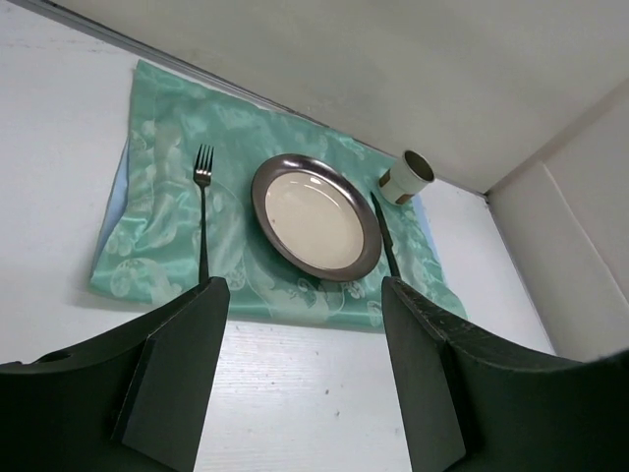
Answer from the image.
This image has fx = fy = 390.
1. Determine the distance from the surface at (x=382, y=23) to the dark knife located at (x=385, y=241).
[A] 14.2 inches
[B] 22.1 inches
A
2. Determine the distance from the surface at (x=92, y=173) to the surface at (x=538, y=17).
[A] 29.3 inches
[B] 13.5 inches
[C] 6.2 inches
A
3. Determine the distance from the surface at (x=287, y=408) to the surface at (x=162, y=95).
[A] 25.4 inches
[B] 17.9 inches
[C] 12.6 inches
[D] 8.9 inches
B
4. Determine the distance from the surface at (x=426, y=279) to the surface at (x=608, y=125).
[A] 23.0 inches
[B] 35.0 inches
A
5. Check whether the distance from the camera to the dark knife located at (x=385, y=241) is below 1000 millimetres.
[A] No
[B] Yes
B
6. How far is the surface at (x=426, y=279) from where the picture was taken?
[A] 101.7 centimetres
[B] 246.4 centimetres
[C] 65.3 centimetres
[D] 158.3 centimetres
C
